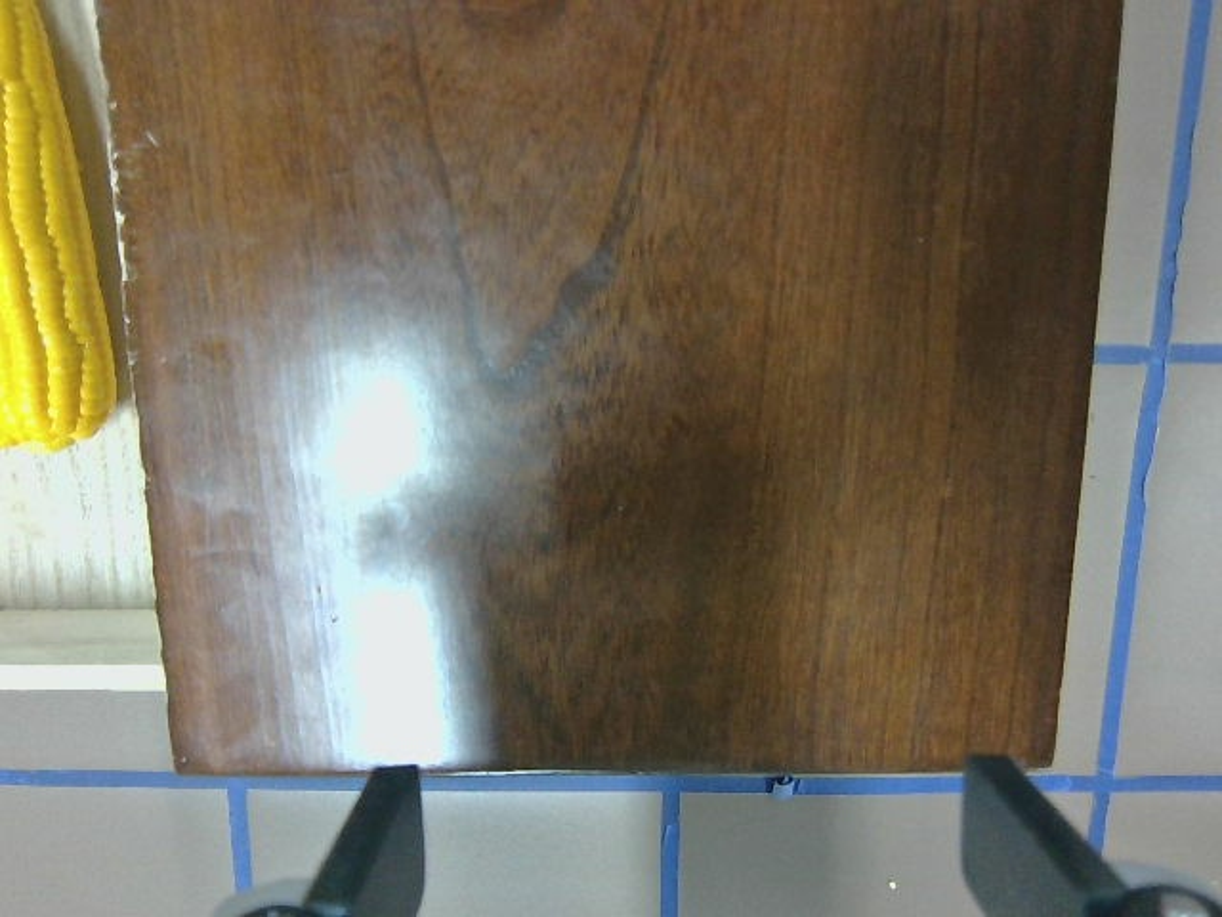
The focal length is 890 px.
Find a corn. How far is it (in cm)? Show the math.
Position in the image: (58, 362)
Edge pixels: (58, 86), (58, 447)
Size in the image = 447 - 86 = 361 px
True size ≈ 11.9 cm
Distance = focal length · true size / size in the image = 890 · 11.9 / 361 = 29.3 cm
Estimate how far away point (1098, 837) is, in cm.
49.8
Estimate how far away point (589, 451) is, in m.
0.241
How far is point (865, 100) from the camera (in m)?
0.224
